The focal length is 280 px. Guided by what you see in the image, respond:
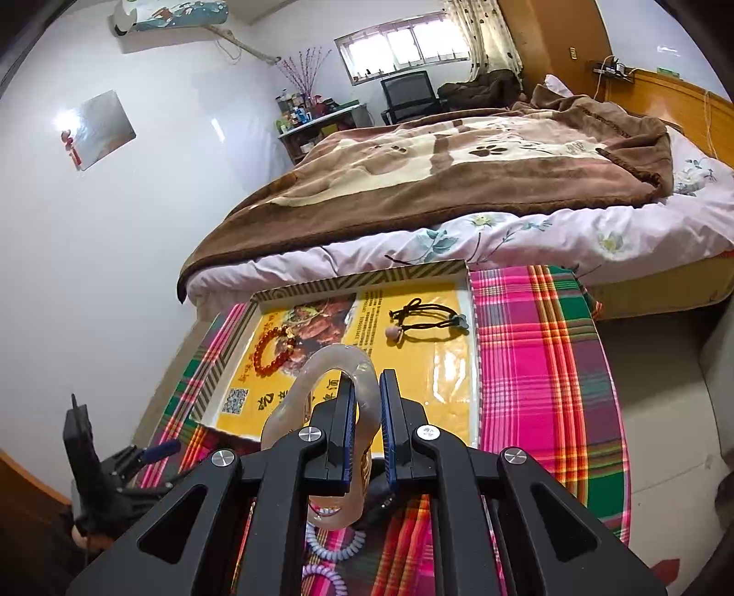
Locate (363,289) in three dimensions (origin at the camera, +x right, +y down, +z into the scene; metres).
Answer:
(-0.003, -0.025, 0.383)

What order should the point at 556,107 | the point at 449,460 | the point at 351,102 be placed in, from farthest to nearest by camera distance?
the point at 351,102 → the point at 556,107 → the point at 449,460

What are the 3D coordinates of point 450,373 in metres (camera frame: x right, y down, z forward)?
(0.082, 0.063, 0.260)

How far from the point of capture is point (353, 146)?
1104 mm

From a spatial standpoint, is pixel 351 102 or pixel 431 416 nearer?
pixel 431 416

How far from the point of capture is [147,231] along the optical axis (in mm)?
1116

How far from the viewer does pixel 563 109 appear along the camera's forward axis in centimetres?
96.7

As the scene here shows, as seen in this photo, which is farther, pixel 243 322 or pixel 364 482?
pixel 243 322

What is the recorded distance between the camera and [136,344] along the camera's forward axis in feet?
3.43

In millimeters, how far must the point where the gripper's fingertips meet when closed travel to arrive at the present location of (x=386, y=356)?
172

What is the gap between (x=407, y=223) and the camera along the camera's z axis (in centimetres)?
58.7

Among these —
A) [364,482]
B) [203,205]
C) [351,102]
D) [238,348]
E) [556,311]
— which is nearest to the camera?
[364,482]

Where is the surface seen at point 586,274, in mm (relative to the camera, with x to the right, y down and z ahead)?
(424, -63, 417)

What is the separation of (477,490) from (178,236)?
5.645ft

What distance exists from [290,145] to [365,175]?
6.047 feet

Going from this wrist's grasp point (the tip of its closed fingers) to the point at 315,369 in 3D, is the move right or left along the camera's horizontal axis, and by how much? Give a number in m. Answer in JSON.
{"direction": "left", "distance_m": 0.024}

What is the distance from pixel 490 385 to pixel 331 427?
0.670ft

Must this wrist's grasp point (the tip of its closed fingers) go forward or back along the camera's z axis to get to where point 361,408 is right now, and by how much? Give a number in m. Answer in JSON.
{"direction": "back", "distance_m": 0.027}

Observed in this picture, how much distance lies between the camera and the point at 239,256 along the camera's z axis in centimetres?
71.0

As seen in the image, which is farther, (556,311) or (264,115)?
(264,115)

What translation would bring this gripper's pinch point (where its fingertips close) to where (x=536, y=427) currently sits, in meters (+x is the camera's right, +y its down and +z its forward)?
(0.145, 0.065, 0.063)

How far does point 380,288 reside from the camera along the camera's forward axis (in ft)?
1.23

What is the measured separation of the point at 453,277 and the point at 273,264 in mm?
469

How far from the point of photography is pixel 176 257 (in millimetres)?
1309

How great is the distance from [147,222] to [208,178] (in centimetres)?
56.0

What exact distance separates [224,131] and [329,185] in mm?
1427

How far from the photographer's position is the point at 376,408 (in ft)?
0.34
